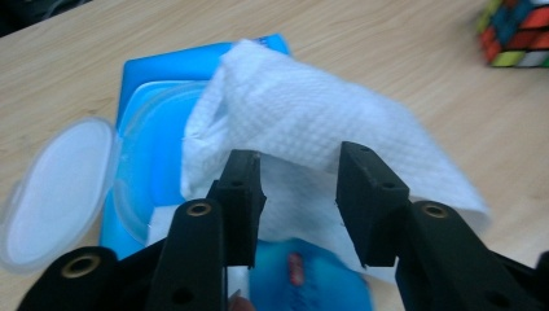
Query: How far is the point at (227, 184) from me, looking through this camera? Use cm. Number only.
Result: 7.7
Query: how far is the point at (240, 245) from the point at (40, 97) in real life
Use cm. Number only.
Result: 31.4
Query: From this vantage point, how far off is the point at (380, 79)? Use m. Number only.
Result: 0.244
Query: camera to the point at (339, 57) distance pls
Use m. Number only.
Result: 0.263
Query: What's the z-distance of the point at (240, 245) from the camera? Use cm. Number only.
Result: 7.7
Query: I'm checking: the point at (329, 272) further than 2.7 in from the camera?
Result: yes
